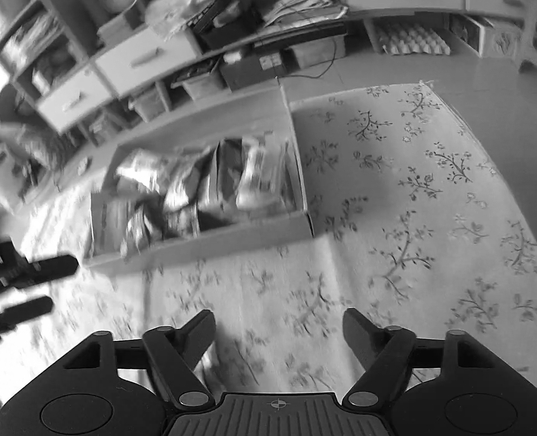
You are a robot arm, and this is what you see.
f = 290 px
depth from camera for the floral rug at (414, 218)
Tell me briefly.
Roughly 234 mm from the viewpoint.
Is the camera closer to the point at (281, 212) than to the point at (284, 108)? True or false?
True.
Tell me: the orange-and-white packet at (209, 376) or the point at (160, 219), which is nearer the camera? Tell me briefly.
Should be the orange-and-white packet at (209, 376).
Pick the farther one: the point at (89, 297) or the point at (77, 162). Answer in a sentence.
The point at (77, 162) sits farther back.
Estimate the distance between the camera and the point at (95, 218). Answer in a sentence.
Its depth is about 283 mm.
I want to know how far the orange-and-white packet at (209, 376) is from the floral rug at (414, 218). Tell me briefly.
roughly 218 mm
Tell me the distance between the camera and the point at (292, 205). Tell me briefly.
231 mm or so.
